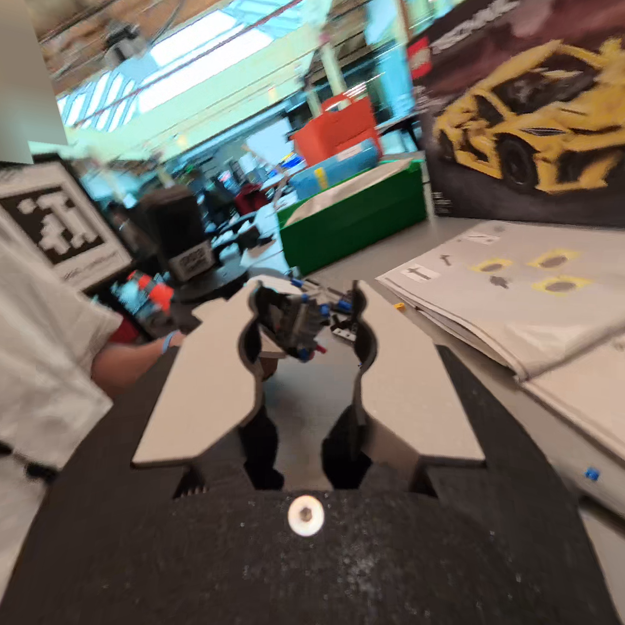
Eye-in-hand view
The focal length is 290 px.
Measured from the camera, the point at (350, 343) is 340 millimetres away.
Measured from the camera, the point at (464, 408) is 72 millimetres away.
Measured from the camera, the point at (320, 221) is 520 millimetres away.
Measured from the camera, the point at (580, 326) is 220 millimetres away.
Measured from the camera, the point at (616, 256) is 267 millimetres away.
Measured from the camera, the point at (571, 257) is 296 millimetres away.
